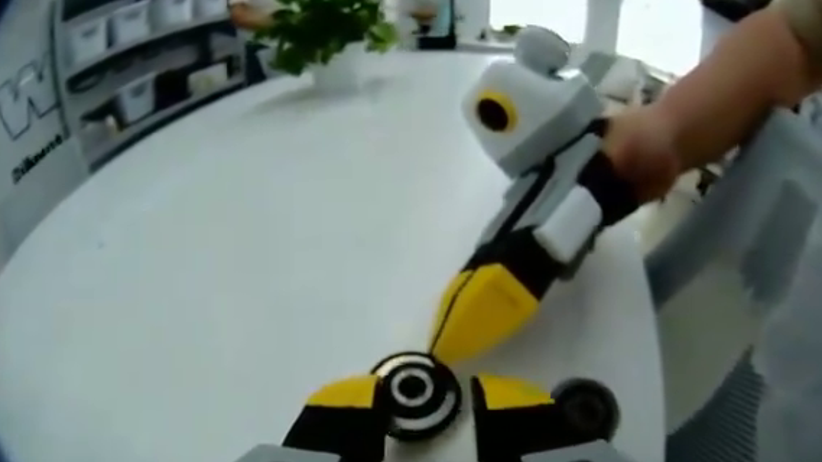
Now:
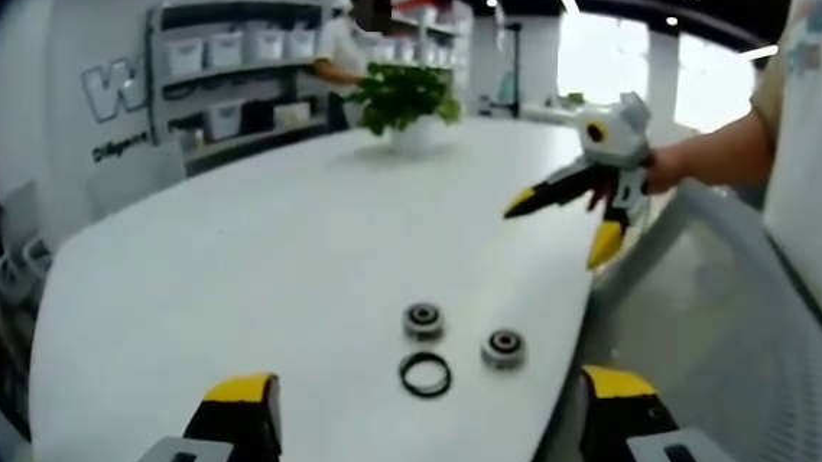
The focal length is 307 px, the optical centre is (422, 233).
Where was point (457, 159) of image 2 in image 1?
[397, 91]
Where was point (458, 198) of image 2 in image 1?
[411, 136]
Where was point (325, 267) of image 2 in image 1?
[221, 285]
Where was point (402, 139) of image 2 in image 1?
[326, 75]
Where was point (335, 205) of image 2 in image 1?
[240, 172]
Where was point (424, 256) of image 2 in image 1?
[378, 237]
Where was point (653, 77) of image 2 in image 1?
[593, 10]
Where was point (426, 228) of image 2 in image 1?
[374, 187]
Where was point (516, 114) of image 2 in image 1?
[451, 46]
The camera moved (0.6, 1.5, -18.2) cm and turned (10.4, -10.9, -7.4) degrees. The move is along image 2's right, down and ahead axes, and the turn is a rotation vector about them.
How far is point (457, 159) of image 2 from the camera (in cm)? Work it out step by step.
Match in image 1: (397, 91)
Lens distortion: too large to triangulate
Depth ≈ 89.7 cm
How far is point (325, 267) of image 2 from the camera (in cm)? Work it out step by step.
Match in image 1: (221, 285)
Lens distortion: too large to triangulate
Depth ≈ 40.6 cm
